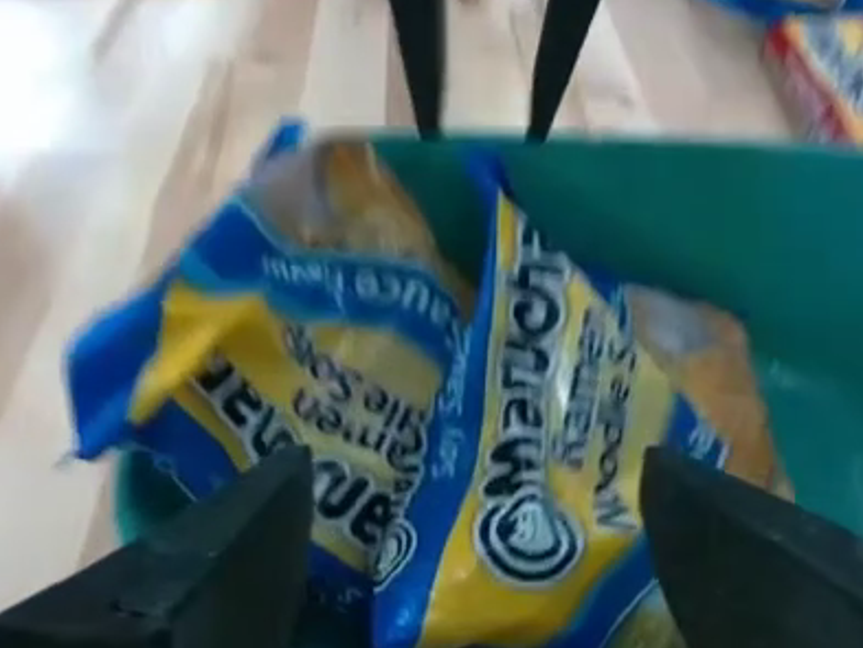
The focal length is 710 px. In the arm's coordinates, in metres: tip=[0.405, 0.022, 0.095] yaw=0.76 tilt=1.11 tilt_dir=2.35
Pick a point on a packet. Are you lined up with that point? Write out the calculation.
Packet: pixel (284, 345)
Going straight down, the gripper lands at: (477, 574)
Offset right in the picture: about -0.039 m
Offset up in the picture: about 0.042 m
Picture right, in the arm's axes = (cos(yaw), sin(yaw)) = (cos(0.76), sin(0.76)) = (0.725, 0.689)
Picture up, in the arm's axes = (-sin(yaw), cos(yaw)) = (-0.689, 0.725)
Move = offset right * picture right + offset up * picture up = -0.039 * (0.725, 0.689) + 0.042 * (-0.689, 0.725) = (-0.057, 0.004) m
New position = tip + move = (0.405, 0.022) + (-0.057, 0.004) = (0.348, 0.026) m
Length of the move = sqrt((-0.057)^2 + 0.004^2) = 0.057 m
Lined up (within 0.02 m)? 0.057 >= 0.02, so no
